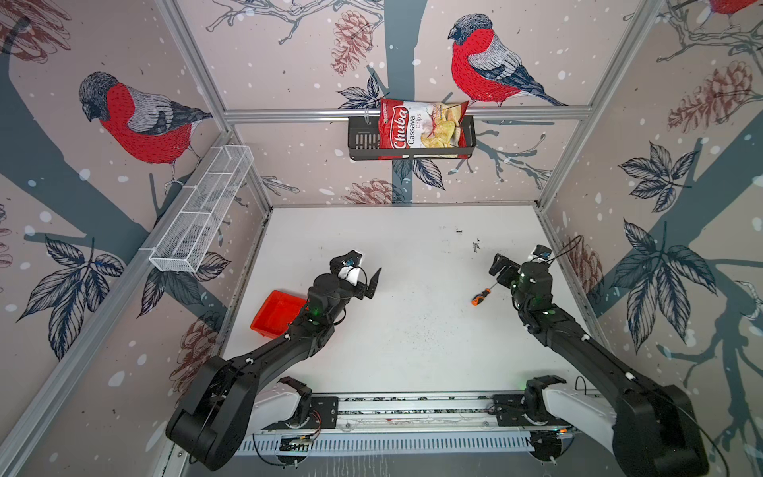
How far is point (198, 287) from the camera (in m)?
0.855
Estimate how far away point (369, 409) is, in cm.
76.7
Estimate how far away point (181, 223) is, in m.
0.734
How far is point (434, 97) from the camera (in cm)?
94.1
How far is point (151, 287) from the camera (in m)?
0.688
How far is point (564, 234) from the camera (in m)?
1.130
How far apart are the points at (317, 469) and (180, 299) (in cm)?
55.3
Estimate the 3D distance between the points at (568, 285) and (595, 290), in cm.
7.8
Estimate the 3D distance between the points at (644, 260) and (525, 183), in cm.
52.6
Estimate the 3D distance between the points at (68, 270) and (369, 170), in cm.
86.2
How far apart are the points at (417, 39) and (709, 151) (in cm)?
72.9
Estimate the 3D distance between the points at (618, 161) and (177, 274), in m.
1.257
